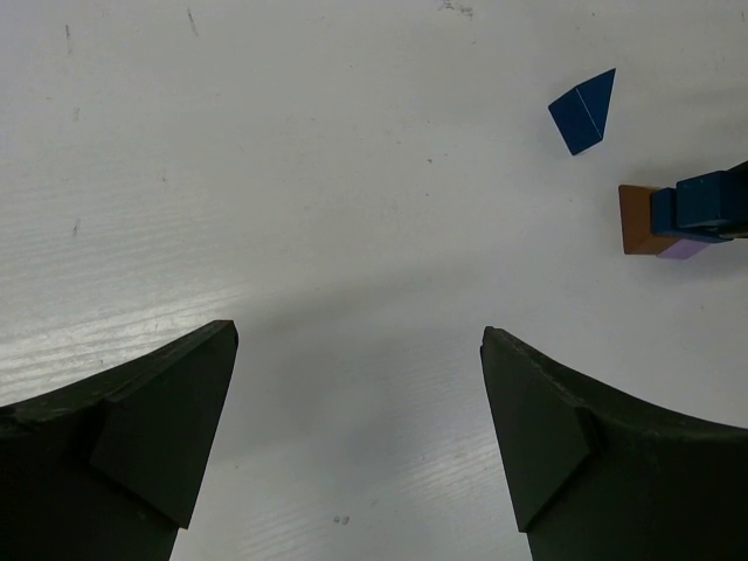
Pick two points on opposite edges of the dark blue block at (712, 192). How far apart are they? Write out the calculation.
Physical span ≈ 3.3 cm
Opposite edges: (712, 172), (712, 226)
Span in the image = 226 - 172 = 54 px
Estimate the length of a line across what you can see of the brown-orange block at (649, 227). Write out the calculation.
Physical span ≈ 4.9 cm
Opposite edges: (646, 187), (651, 254)
Span in the image = √((651 - 646)² + (254 - 187)²) = 67 px
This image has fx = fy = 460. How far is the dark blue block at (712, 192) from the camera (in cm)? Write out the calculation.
Depth = focal length × physical span / span in the image = 460 × 3.3 / 54 = 28.1 cm
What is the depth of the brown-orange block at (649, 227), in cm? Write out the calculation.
Depth = focal length × physical span / span in the image = 460 × 4.9 / 67 = 33.6 cm
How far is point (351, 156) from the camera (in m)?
0.281
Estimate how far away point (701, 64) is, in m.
0.379
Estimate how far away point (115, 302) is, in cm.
23.5
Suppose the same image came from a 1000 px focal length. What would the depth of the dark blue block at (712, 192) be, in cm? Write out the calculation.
Depth = focal length × physical span / span in the image = 1000 × 3.3 / 54 = 61.1 cm
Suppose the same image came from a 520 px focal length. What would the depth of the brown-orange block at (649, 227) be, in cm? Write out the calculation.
Depth = focal length × physical span / span in the image = 520 × 4.9 / 67 = 38.0 cm
